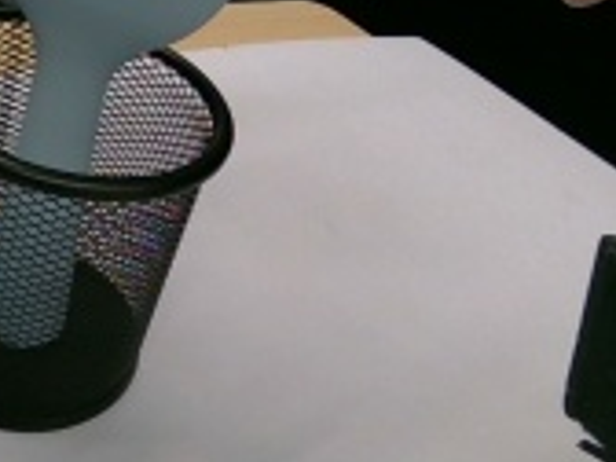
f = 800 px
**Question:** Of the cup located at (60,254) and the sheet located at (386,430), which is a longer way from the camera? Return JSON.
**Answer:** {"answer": "sheet"}

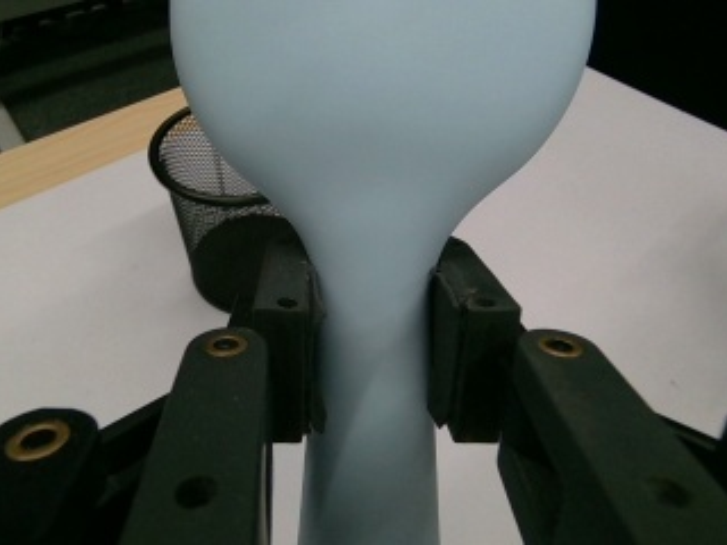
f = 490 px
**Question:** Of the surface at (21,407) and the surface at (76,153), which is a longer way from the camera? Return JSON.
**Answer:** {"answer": "surface at (76,153)"}

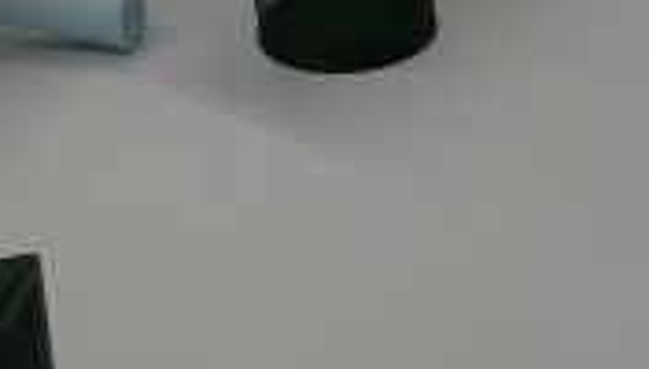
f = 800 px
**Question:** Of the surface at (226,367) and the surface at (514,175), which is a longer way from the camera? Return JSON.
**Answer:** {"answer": "surface at (514,175)"}

